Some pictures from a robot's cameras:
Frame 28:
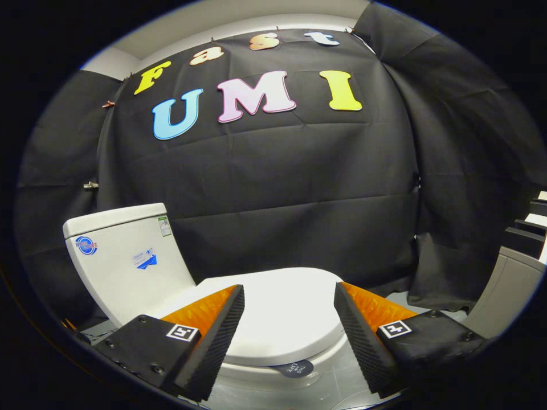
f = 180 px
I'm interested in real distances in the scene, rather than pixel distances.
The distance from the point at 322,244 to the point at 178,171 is 0.848 m.
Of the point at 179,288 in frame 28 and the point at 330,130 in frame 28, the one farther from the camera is the point at 330,130 in frame 28.
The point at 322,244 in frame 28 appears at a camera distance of 0.840 m.
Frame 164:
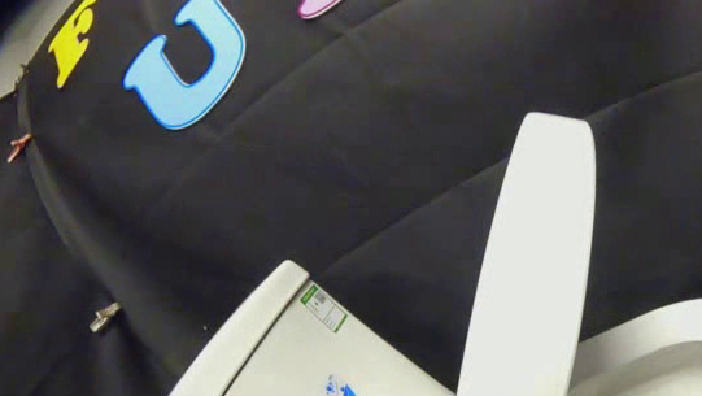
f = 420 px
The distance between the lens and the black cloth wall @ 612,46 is 0.617 m.
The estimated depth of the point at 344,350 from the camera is 0.527 m.
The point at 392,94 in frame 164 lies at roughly 0.778 m from the camera.
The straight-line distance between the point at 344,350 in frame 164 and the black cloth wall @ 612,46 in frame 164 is 0.728 m.
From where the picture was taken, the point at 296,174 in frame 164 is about 0.889 m away.
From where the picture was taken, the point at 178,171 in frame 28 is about 0.860 m away.
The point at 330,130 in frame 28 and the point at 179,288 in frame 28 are 0.967 m apart.
